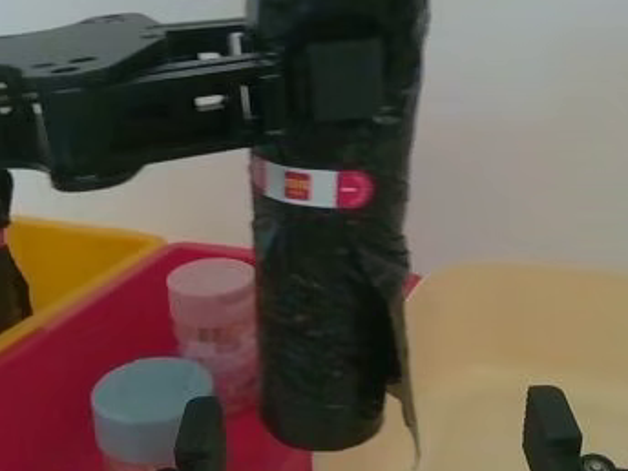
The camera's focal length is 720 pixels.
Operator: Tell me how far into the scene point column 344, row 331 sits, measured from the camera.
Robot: 194 mm
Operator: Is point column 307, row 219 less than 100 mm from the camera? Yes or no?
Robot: no
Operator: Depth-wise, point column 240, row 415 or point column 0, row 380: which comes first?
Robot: point column 0, row 380
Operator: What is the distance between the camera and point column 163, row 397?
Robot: 295 mm
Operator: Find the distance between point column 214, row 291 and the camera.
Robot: 392 mm
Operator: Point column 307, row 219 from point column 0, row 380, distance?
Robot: 239 mm
